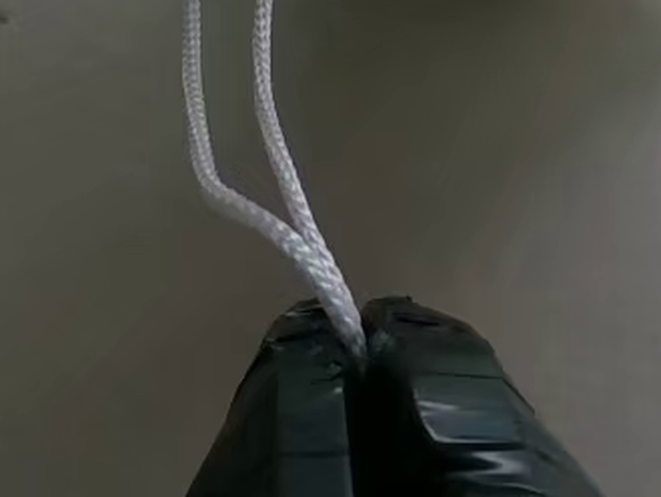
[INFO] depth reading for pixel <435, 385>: 7.0 centimetres.
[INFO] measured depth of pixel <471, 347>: 7.8 centimetres.
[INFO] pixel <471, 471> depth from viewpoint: 6.2 centimetres.
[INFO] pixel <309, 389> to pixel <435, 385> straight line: 1.1 centimetres.
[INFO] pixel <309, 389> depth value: 7.0 centimetres.
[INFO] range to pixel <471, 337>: 8.1 centimetres.
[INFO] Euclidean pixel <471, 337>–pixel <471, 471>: 2.1 centimetres.
